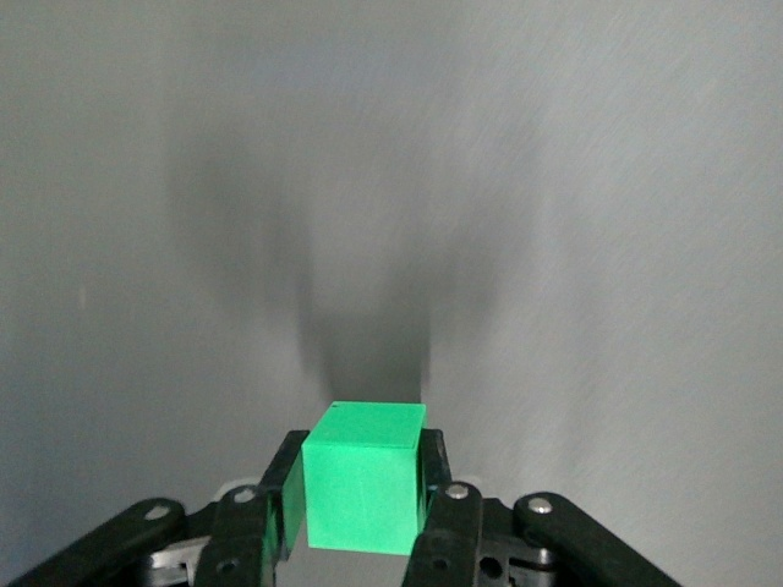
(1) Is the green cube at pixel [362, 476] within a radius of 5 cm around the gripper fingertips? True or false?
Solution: true
